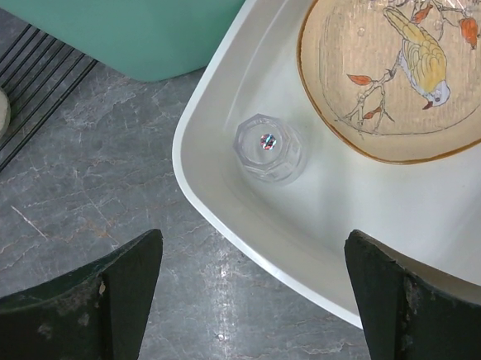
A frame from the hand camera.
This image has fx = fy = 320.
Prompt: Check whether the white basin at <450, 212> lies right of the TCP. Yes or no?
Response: Yes

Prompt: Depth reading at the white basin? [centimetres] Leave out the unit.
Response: 29.3

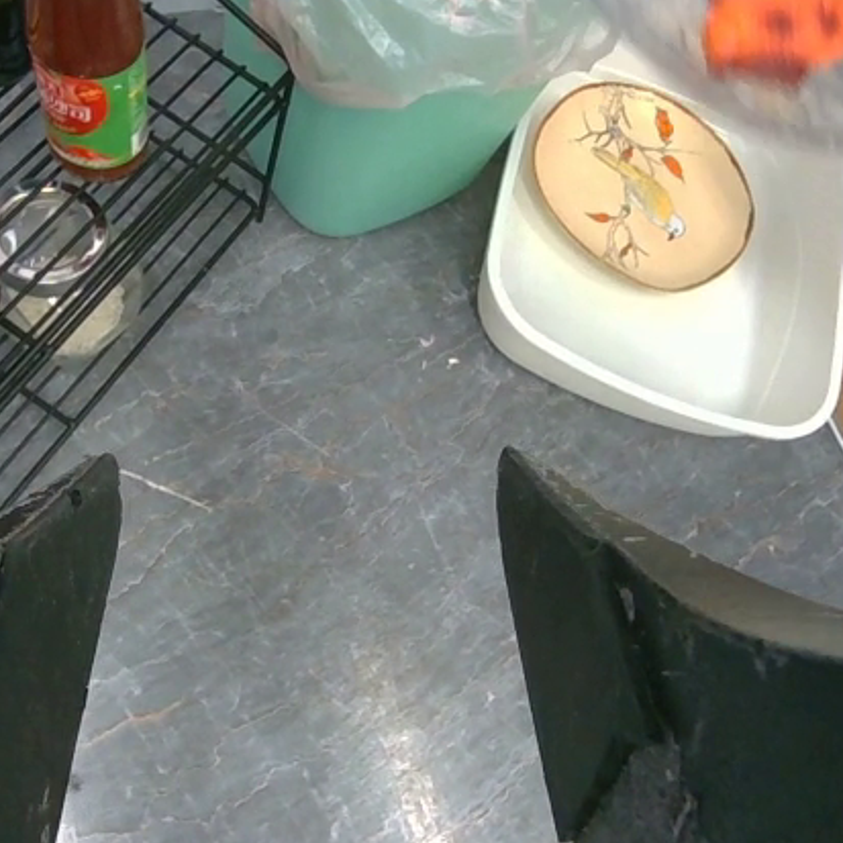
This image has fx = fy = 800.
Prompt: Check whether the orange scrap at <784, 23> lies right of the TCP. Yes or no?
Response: Yes

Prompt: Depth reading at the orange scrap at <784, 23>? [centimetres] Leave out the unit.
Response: 24.9

